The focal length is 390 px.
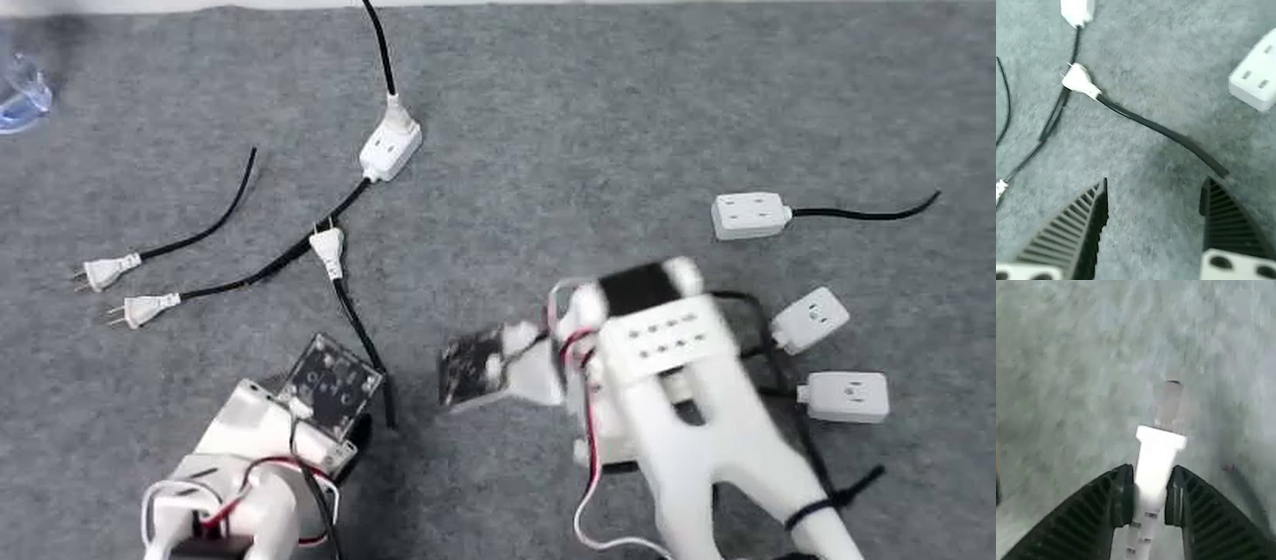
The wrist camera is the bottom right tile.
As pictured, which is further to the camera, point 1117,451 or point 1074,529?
point 1117,451

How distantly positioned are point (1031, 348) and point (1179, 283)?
66mm

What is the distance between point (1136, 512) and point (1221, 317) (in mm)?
75

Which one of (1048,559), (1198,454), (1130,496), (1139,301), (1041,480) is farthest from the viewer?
(1041,480)

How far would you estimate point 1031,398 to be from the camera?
176mm

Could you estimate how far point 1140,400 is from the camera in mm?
164

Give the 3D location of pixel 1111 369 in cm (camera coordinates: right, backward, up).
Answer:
(-1.0, -16.1, 2.1)

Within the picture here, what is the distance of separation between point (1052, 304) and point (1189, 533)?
0.10 m

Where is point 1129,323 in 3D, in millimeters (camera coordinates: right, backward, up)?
(-2, -150, 37)

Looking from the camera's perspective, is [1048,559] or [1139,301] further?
[1139,301]

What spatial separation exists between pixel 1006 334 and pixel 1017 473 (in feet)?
0.23

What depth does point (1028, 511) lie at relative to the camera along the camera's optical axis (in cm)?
20.9

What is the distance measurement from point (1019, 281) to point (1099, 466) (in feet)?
0.28

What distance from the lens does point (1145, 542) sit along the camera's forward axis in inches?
5.15

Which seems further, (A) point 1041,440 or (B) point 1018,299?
(A) point 1041,440

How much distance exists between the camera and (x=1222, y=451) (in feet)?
0.54

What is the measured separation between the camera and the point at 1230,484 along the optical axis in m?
0.17

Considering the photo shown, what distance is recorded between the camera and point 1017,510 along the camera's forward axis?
210mm

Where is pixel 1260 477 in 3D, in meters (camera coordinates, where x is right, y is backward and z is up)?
(0.055, -0.167, -0.025)

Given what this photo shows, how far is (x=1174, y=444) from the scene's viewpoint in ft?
0.39

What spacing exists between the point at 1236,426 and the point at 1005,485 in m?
0.12

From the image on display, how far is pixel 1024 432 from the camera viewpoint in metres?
0.19

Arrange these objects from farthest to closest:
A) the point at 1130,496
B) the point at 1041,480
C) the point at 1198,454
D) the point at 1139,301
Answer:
the point at 1041,480, the point at 1198,454, the point at 1139,301, the point at 1130,496
